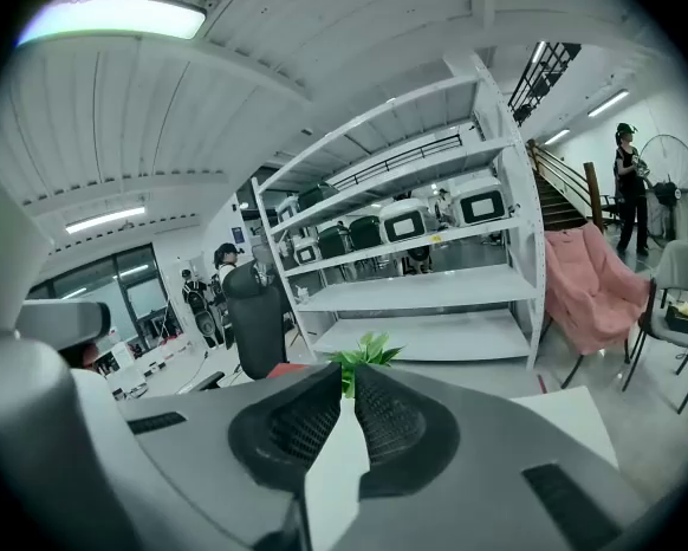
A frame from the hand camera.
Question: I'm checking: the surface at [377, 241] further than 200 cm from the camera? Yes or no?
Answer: No

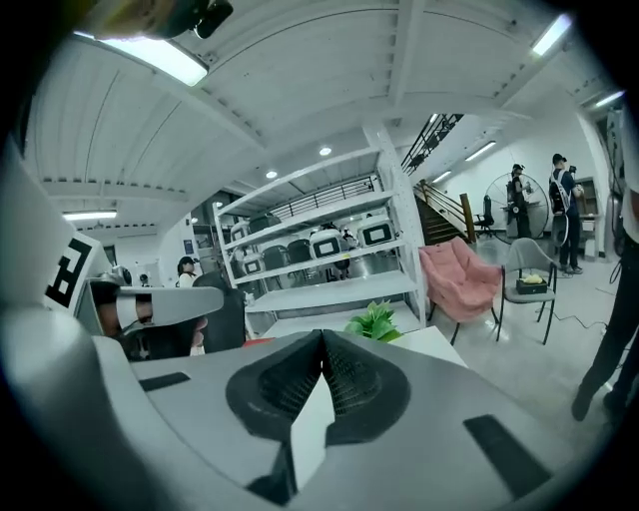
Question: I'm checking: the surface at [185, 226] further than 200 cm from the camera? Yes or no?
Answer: Yes

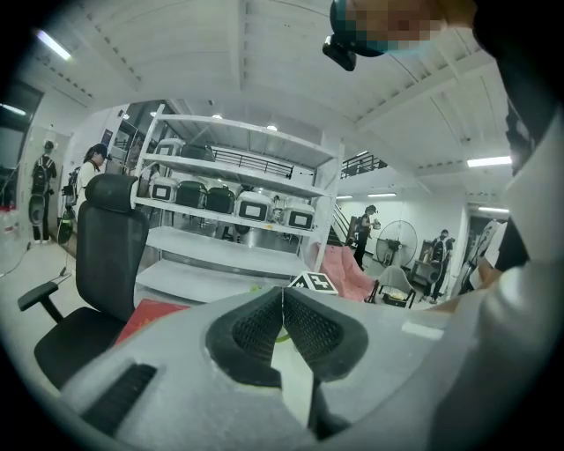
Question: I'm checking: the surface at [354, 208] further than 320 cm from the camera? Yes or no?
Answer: Yes

